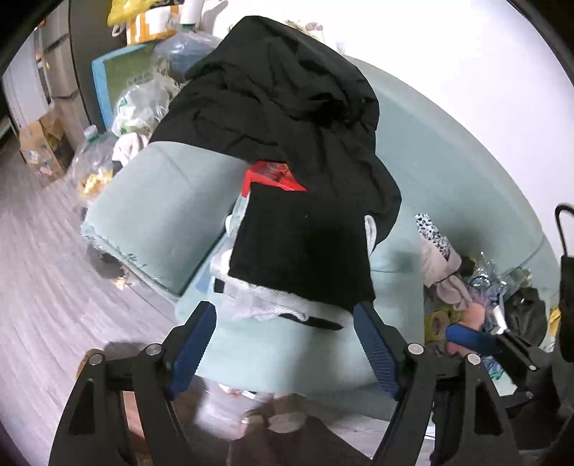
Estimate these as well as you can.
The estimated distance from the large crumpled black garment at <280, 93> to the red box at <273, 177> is 15.8 cm.
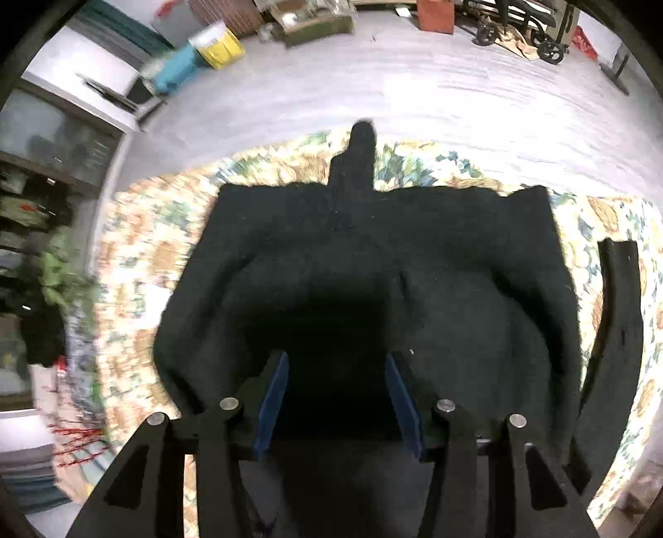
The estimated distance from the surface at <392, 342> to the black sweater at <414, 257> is 5.7 cm.
